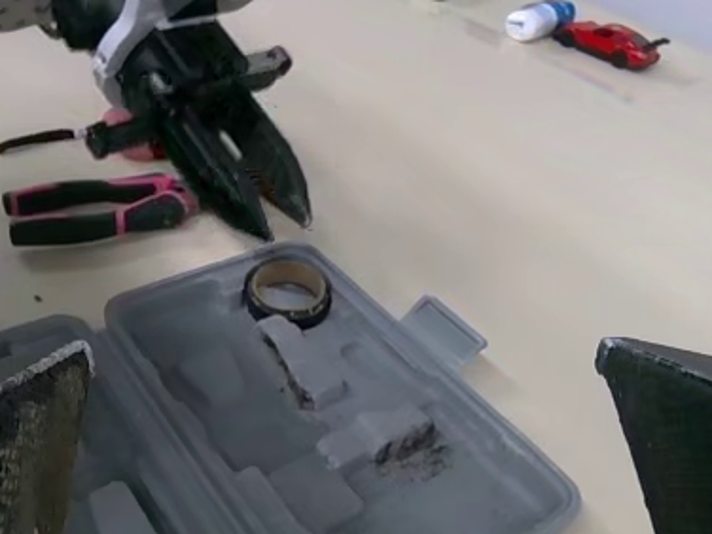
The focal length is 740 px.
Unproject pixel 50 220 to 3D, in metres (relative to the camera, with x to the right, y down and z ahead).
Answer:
(-0.166, -0.026, 0.388)

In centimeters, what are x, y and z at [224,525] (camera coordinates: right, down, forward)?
(-4.7, 9.2, 25.4)

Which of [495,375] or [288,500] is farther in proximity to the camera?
[495,375]

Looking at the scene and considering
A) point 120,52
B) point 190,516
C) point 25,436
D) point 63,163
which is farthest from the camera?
point 63,163

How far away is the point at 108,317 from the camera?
0.33 meters

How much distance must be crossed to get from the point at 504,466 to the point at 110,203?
0.881 feet

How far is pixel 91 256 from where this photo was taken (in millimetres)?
388

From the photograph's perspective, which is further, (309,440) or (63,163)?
(63,163)

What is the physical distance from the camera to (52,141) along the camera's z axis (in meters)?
0.48

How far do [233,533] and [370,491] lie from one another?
57 millimetres

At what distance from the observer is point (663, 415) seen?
9.0 cm

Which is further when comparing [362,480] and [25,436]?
[362,480]

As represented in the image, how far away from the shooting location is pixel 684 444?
85mm

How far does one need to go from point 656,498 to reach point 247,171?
328 millimetres

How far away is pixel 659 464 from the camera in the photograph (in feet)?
0.30

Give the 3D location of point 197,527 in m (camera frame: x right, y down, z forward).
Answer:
(-0.056, 0.092, 0.252)

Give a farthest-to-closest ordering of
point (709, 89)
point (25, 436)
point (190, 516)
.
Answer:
point (709, 89)
point (190, 516)
point (25, 436)

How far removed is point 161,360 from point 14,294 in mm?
98

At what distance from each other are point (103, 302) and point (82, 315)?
0.046 ft

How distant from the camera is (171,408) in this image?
297 millimetres

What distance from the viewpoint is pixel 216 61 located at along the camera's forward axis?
0.36 meters

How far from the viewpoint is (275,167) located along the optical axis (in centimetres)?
39.8

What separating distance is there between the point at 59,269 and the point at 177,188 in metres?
0.09
